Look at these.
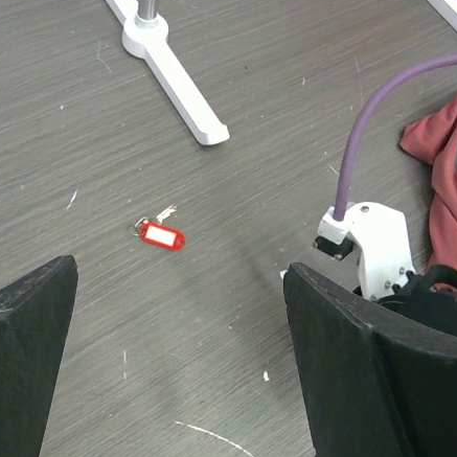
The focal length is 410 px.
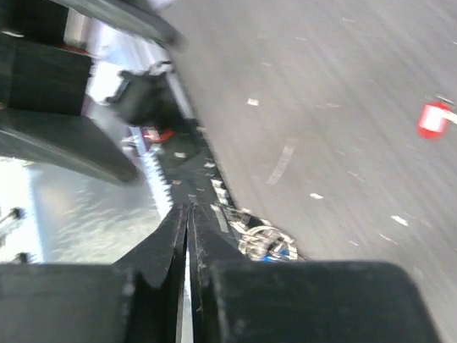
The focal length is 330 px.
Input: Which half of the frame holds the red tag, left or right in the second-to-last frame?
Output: left
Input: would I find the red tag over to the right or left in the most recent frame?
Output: right
